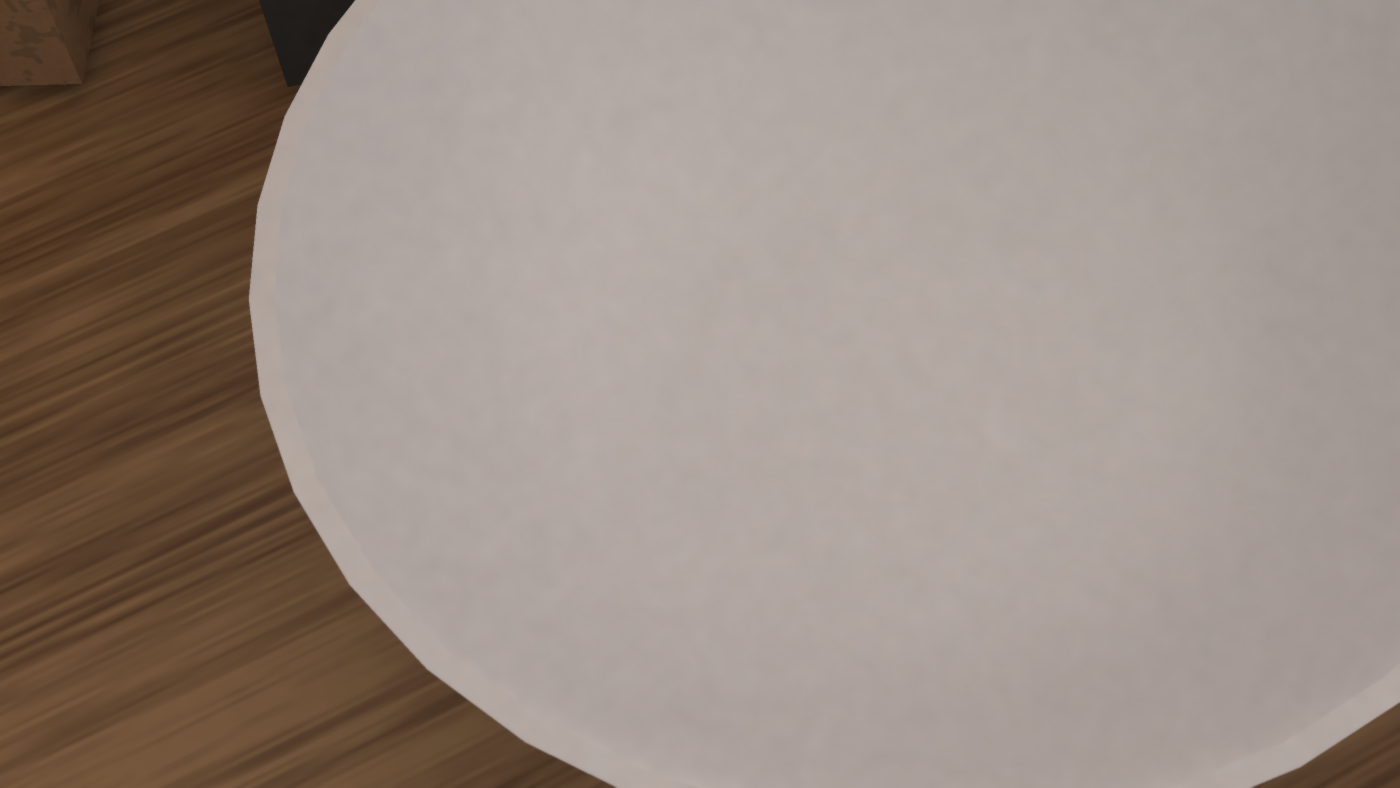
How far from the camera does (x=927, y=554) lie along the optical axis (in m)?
0.287

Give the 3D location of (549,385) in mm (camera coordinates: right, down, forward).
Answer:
(-20, -1, 298)

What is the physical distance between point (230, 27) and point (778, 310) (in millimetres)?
103

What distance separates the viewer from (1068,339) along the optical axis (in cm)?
30.3

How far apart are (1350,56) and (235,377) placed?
157 millimetres

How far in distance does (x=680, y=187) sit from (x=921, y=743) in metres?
0.093

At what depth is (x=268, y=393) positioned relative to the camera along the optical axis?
255 mm

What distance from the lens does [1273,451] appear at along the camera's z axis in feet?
0.939

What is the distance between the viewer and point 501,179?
0.303 metres

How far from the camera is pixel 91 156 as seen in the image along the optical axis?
13.15 inches

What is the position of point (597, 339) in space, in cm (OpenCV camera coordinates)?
(-1.4, -0.7, 30.6)

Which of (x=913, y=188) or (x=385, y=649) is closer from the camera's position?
(x=385, y=649)

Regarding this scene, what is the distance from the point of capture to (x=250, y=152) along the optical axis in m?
0.333

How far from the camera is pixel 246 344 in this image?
315 millimetres

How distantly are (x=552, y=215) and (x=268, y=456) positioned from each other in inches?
2.01

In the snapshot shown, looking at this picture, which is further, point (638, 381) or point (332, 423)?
point (638, 381)

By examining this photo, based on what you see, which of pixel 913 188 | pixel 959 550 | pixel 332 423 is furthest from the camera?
pixel 913 188
